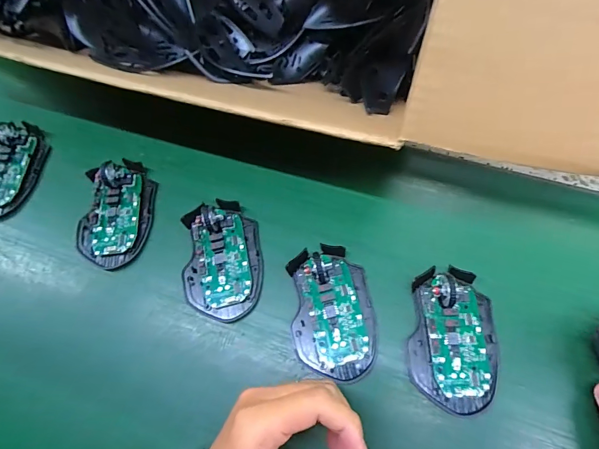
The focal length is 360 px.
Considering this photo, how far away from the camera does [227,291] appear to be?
13.35 inches

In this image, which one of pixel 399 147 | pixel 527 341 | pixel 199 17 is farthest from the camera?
pixel 199 17

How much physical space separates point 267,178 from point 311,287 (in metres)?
0.136

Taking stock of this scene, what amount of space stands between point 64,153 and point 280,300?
32.0 centimetres

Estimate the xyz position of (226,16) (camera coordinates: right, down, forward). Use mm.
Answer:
(-68, -198, 354)

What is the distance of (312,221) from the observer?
36.4cm

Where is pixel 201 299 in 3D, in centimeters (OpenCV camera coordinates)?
(-8.9, 6.9, 34.3)

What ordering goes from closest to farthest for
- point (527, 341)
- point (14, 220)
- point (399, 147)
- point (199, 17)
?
point (399, 147), point (527, 341), point (199, 17), point (14, 220)

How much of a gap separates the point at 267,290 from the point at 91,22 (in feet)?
0.950

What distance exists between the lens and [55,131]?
0.452 meters

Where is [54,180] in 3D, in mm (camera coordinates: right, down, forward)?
(-276, -49, 434)

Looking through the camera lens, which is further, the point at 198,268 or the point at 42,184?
the point at 42,184

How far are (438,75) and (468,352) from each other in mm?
219

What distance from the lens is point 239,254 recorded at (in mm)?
352

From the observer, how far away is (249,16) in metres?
0.347

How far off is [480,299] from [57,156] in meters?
0.485

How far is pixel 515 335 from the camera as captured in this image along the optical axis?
0.300 metres

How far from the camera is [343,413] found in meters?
0.212

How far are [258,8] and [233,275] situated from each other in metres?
0.248

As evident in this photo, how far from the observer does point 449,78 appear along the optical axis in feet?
0.733

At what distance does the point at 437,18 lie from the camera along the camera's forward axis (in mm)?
208

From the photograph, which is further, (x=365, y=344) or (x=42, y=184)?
(x=42, y=184)

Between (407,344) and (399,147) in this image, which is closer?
(399,147)
